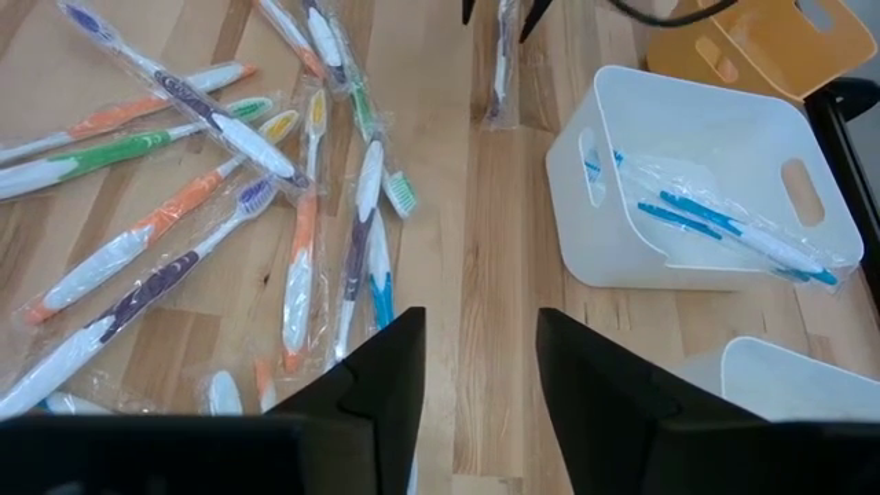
Input: Along the tool's up/down axis, how far is the plastic-wrapped toothbrush at pixel (x=242, y=139) from the gripper's pointing line? Give it in mm.
Output: 24 millimetres up.
Input: Distance, please: fingertips to the white bin at pixel (x=646, y=114). Give it in mm.
Output: Estimated at 309 millimetres.
Input: Give the horizontal offset in the image from the fingertips to the plastic-wrapped toothbrush at pixel (x=242, y=139). Give it in mm.
Output: Roughly 130 millimetres left.
Input: Is the plastic-wrapped toothbrush at pixel (x=242, y=139) beyond where the jaws end up after a 320 millimetres advance along their pointing direction?
Output: no
